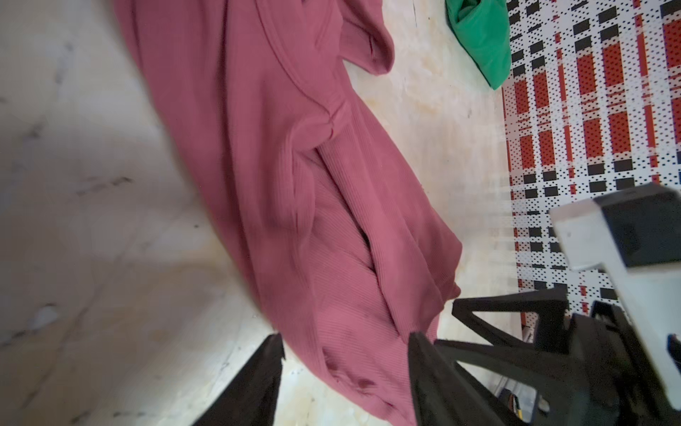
> Check whether the distance from the camera to the surface at column 156, row 175 is below 15 cm. Return JSON.
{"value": true}
> Which has the larger depth value, the surface at column 588, row 34 or the surface at column 272, row 291? Return JSON.
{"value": "surface at column 588, row 34"}
> How far back from the lens is the surface at column 531, row 142? [centimeters] Return JSON.
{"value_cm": 52.7}
> What's the straight distance from the surface at column 526, row 212 over to the surface at column 531, row 142? [centimeters] Return JSON.
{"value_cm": 14.5}
> is the surface at column 451, row 181 further away than 55 cm from cam
Return JSON.
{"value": false}
> Between the surface at column 408, row 400 and the surface at column 526, row 212, which is at greater depth? Return JSON.
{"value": "surface at column 526, row 212"}
